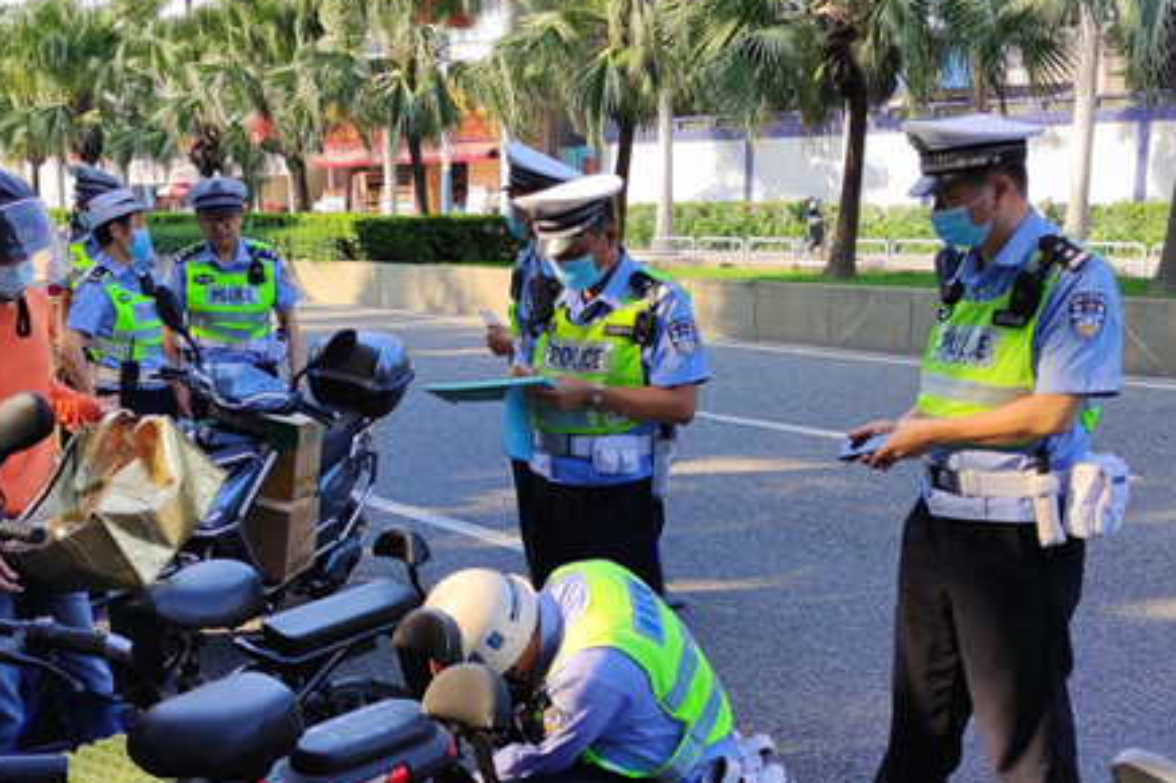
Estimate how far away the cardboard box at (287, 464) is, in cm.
580.5
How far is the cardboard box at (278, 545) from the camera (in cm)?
583.6
